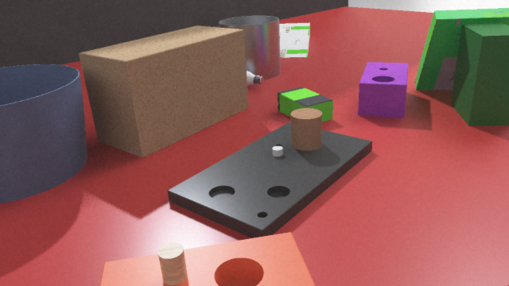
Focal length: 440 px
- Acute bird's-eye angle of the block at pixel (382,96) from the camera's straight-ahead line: 20 degrees
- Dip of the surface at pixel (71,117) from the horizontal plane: 83 degrees
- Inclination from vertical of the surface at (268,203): 90 degrees
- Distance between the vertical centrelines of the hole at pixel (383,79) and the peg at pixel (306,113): 0.144 m
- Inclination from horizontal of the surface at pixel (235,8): 90 degrees
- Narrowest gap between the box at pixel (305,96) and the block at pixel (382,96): 0.032 m
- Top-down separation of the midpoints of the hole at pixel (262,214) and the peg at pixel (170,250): 0.104 m
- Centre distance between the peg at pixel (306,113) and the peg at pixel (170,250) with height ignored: 0.227 m
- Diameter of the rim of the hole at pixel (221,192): 0.021 m
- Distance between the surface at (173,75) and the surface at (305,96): 0.153 m
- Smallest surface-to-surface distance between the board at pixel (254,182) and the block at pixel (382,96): 0.079 m
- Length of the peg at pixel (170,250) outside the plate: 0.016 m
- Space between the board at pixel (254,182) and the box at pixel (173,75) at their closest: 0.083 m
